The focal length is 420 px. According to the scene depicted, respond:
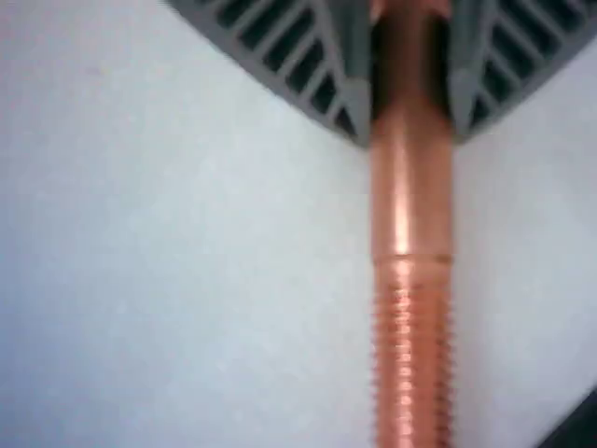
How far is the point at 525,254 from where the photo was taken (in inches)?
4.73

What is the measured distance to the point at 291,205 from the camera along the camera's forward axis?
11.8 cm

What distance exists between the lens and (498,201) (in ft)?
0.378

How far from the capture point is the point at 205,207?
120 mm

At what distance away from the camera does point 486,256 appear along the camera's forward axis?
0.398ft

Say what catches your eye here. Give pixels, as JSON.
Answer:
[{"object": "copper bolt", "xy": [410, 234]}]

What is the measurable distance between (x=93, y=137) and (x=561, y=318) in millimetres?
144

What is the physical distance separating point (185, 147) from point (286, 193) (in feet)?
0.099

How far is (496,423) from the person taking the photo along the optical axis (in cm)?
14.2

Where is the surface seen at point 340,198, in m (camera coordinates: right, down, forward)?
(0.015, -0.006, 0.117)

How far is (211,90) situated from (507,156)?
0.079 m

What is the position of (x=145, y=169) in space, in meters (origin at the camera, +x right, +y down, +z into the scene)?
(-0.039, -0.014, 0.117)

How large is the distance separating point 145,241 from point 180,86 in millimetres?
46

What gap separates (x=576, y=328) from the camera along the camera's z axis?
12.8 centimetres

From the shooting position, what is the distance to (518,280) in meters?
0.123
